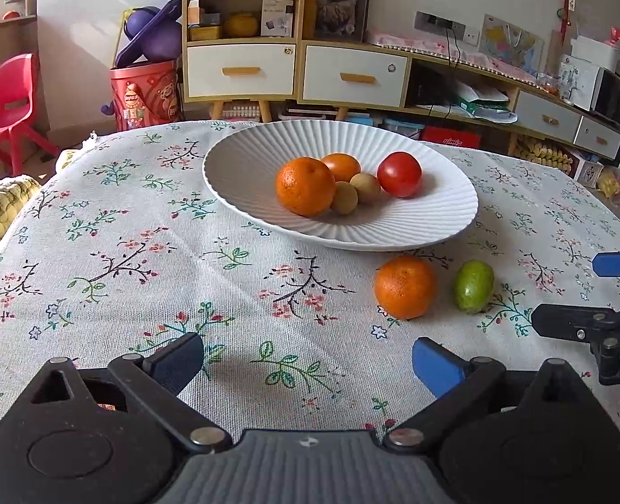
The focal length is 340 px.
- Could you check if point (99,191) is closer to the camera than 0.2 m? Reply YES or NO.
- NO
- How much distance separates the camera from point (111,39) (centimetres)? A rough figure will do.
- 101 cm
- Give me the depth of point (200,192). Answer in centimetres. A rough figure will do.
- 27 cm
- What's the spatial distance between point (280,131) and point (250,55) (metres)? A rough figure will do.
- 0.84 m
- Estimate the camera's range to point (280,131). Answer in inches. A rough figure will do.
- 12 in
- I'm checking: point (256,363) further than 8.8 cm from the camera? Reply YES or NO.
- YES
